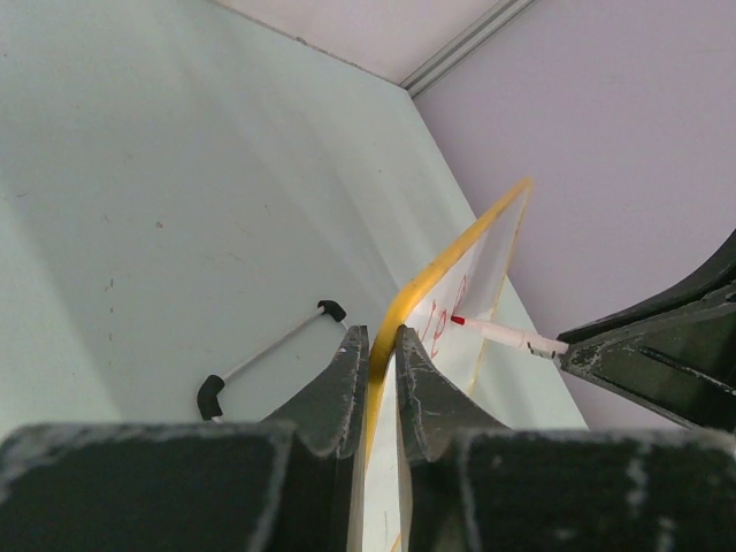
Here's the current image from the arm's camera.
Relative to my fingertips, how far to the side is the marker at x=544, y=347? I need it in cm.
right: 7.4 cm
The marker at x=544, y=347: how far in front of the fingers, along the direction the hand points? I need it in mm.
43 mm
